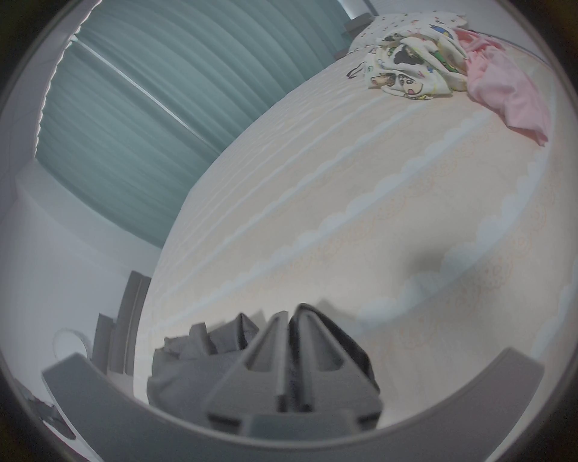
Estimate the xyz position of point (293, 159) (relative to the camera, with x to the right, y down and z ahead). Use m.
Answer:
(0.007, -0.111, 0.230)

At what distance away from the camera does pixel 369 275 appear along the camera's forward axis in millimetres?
91

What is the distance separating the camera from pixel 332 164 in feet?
0.55

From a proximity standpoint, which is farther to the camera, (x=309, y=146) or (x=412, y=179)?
(x=309, y=146)

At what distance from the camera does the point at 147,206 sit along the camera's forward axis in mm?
1425

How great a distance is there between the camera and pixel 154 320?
1.012ft

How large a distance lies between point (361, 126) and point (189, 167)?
5.332 ft

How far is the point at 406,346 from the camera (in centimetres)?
5.8

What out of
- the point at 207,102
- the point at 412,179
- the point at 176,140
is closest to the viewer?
the point at 412,179

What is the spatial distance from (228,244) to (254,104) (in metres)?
1.37

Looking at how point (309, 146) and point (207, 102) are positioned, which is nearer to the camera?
point (309, 146)

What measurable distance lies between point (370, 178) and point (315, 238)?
0.07m

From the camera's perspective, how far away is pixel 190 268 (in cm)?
28.3

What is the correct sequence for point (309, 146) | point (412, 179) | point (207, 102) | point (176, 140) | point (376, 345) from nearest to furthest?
point (376, 345), point (412, 179), point (309, 146), point (207, 102), point (176, 140)

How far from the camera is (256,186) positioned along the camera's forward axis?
26.4cm

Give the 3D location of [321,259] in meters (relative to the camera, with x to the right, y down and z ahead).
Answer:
(0.025, 0.022, 0.119)

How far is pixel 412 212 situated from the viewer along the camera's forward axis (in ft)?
0.29

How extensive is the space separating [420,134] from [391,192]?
8.1 cm

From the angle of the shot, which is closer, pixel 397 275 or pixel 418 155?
pixel 397 275

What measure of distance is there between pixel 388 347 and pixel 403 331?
0.47 inches

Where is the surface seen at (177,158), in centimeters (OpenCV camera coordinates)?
(-105.8, -69.1, 120.7)

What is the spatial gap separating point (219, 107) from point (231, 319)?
149.5cm

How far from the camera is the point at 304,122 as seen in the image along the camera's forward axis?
0.970ft
